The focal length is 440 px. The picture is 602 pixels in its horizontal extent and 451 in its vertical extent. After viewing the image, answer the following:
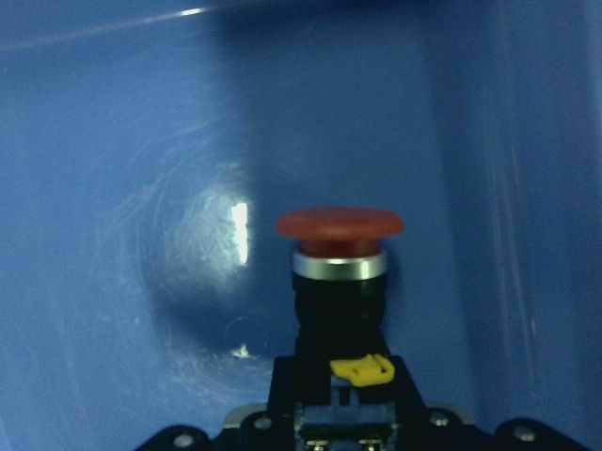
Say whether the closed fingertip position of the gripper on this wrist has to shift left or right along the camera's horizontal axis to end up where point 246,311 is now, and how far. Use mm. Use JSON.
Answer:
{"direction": "left", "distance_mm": 33}

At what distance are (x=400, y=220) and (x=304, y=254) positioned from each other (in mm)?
31

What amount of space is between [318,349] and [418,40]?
105 mm

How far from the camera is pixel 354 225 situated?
0.124 meters

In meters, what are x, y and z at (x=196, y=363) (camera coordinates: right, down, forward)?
(-0.039, 0.050, 0.159)

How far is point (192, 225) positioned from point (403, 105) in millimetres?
83

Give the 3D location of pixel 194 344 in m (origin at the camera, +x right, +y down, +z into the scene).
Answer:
(-0.040, 0.043, 0.158)

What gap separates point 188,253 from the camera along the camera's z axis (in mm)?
153

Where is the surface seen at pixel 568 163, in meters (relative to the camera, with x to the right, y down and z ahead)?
(0.088, -0.021, 0.145)

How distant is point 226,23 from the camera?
14.1 centimetres

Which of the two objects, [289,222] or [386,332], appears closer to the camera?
[289,222]

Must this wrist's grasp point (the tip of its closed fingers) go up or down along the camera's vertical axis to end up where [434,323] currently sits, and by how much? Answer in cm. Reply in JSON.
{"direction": "up", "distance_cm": 2.2}

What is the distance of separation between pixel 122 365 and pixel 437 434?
0.364 ft

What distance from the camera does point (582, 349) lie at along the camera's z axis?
15.6 cm

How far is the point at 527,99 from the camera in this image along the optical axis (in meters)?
0.147

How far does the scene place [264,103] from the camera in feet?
0.476

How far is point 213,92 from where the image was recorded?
144 millimetres

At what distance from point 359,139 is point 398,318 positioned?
66mm

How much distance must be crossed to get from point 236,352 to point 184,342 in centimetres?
1.9

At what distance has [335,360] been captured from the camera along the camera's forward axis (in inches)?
5.17

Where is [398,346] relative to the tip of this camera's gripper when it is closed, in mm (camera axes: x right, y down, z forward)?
(23, -13, 1)

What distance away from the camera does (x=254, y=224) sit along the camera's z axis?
0.499ft

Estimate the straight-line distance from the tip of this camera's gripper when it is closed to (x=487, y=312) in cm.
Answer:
6.1

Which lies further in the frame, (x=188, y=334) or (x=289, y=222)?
(x=188, y=334)
